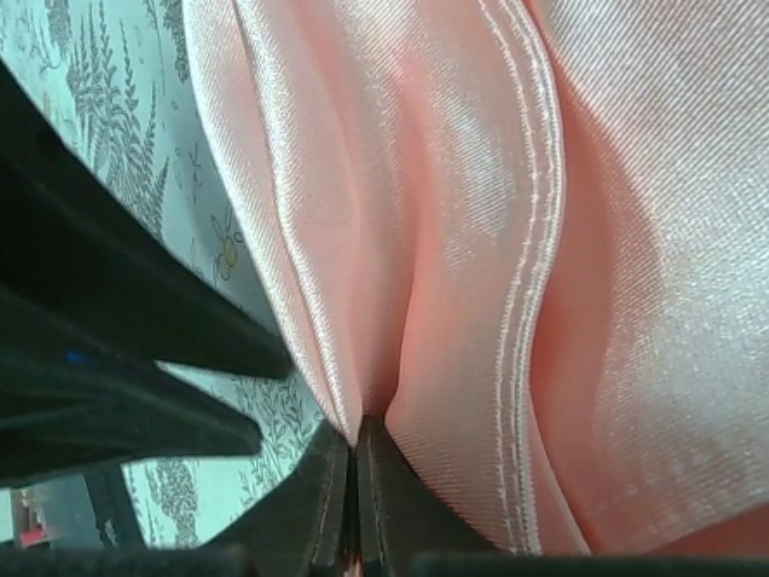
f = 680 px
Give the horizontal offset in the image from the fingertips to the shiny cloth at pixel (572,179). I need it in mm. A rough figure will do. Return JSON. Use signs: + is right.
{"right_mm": 30}
